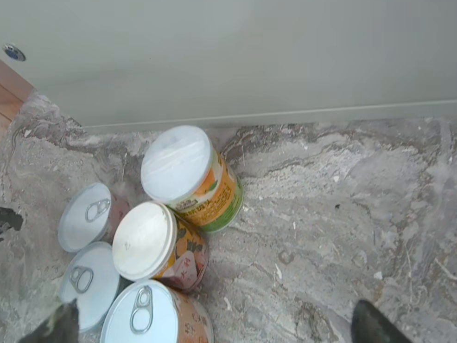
Q: From the tips of the fingers, how far is it to the white-lidded can at (157, 335)?
A: It's 0.175 m.
